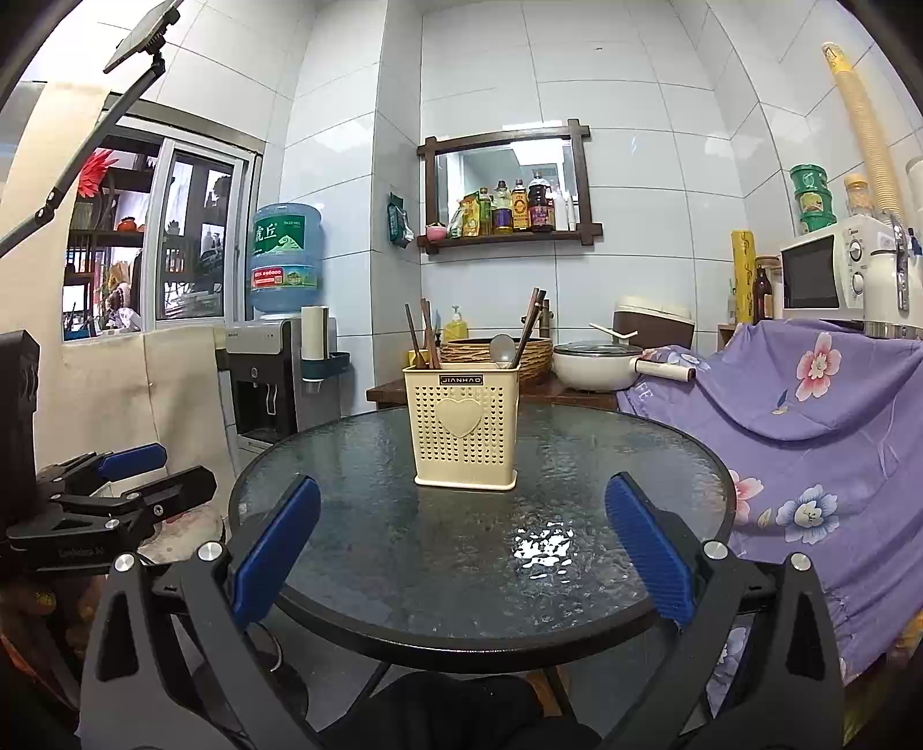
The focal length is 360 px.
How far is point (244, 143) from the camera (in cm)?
103.3
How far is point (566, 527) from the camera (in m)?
0.34
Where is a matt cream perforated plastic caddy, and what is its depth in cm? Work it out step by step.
Position in the image: (462, 409)
Endpoints: (410, 424), (515, 427)
Size in the image = sqrt((515 - 410)^2 + (427 - 424)^2) = 105 px
True size ≈ 13.2 cm
Distance = focal length * true size / size in the image = 360 * 13.2 / 105 = 45.3 cm
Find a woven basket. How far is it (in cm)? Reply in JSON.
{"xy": [466, 350], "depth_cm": 107.5}
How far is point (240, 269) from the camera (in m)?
1.18
